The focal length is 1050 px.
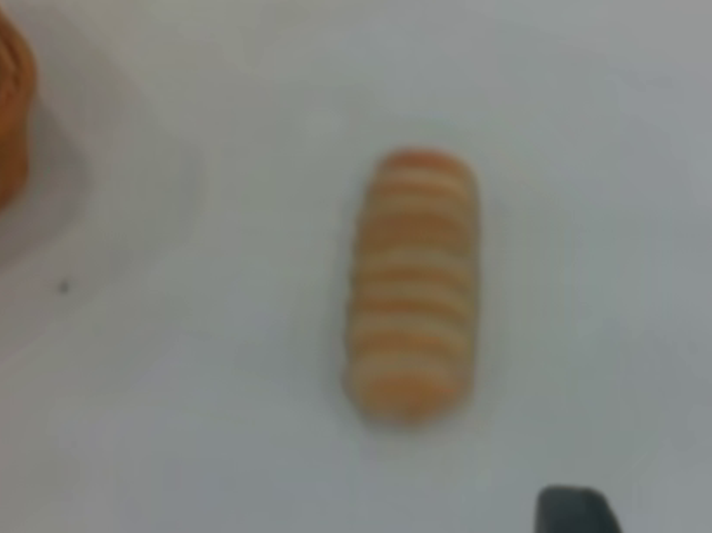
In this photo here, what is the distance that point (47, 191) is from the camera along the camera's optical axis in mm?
587

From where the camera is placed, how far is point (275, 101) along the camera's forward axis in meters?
0.62

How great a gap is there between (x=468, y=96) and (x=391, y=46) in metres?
0.06

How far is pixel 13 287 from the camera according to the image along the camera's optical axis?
55.4 cm

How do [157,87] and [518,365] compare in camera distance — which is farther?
[157,87]

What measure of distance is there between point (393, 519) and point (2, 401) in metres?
0.20

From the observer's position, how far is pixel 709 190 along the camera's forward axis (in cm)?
57.6

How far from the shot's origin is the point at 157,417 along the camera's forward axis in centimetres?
51.4

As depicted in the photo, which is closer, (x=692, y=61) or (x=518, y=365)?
(x=518, y=365)

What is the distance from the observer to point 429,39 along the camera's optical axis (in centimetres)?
64.0

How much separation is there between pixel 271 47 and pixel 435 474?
28.5cm

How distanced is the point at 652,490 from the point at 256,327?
209 millimetres

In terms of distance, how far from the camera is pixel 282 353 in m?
0.53

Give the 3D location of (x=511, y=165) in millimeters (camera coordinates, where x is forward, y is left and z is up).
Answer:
(588, -86, 56)

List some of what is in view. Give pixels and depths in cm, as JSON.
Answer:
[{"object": "bread", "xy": [415, 287], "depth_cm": 50.3}]

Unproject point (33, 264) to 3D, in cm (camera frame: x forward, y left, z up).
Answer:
(56.1, 16.9, 0.1)

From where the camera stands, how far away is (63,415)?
0.52 m
